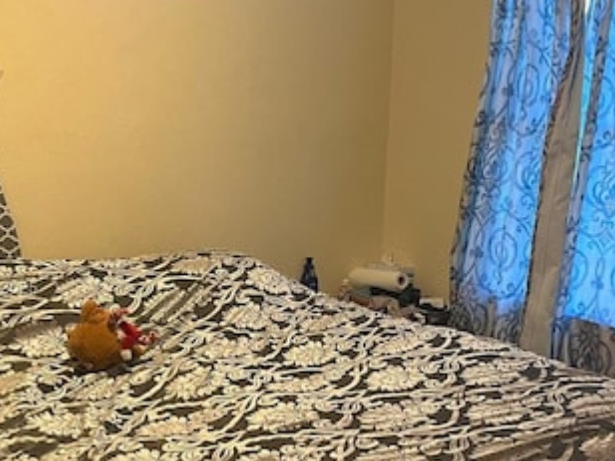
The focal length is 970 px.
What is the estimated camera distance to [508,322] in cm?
393

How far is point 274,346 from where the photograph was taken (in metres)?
2.91

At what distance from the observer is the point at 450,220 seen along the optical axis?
13.6 feet

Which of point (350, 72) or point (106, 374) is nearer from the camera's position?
point (106, 374)

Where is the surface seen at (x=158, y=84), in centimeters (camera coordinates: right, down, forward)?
(-50, -50, 346)

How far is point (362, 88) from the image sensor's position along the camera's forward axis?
4174 millimetres

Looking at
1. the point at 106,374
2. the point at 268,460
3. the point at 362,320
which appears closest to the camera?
the point at 268,460

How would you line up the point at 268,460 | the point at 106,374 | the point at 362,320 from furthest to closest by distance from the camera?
the point at 362,320
the point at 106,374
the point at 268,460

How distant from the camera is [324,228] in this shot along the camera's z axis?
413cm

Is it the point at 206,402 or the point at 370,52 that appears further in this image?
the point at 370,52

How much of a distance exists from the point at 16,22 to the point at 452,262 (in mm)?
1943

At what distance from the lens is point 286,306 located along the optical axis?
324cm

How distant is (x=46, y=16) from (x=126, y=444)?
1.52 m

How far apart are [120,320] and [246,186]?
115cm

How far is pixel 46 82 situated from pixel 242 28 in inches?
32.3

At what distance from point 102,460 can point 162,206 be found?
1.53m

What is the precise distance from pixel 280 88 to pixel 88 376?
1.62 meters

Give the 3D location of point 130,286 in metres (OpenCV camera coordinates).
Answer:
(-0.53, 0.17, 3.04)

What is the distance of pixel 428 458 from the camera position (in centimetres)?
211

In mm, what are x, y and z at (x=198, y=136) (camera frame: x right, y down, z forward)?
(-387, -336, 3616)

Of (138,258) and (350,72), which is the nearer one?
(138,258)

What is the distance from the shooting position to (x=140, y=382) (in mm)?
2590

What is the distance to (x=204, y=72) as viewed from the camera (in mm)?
3597
